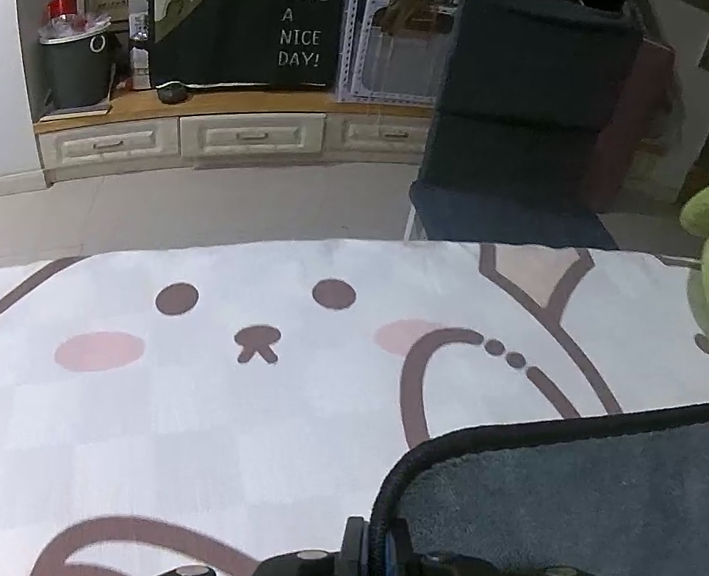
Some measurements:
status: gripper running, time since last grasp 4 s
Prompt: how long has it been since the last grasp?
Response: 4 s

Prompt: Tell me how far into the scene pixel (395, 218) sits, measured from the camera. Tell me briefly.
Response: 1738 mm from the camera.

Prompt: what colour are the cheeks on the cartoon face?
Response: the cheeks are pink.

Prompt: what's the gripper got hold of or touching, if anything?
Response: the black edge of a grey-blue cloth

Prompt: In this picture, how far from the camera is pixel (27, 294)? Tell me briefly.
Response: Somewhere near 289 mm.

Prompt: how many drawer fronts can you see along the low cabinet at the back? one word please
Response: three

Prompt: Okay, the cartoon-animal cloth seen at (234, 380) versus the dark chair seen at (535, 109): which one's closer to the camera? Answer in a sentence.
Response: The cartoon-animal cloth is nearer the lens.

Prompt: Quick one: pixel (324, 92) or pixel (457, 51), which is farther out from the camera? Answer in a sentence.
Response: Pixel (324, 92) is farther.

